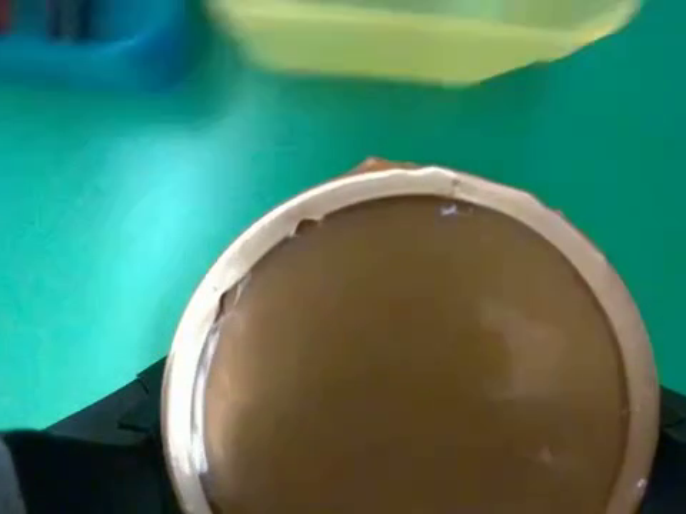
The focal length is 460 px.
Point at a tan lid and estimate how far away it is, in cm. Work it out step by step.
Pixel: (410, 370)
Opposite edges: (175, 341), (646, 341)
Apparent size = 646 - 175 = 471 px
True size: about 5.9 cm
Depth = focal length * true size / apparent size = 460 * 5.9 / 471 = 5.8 cm
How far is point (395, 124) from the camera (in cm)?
19.6
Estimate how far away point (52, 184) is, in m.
0.18
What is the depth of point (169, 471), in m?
0.06
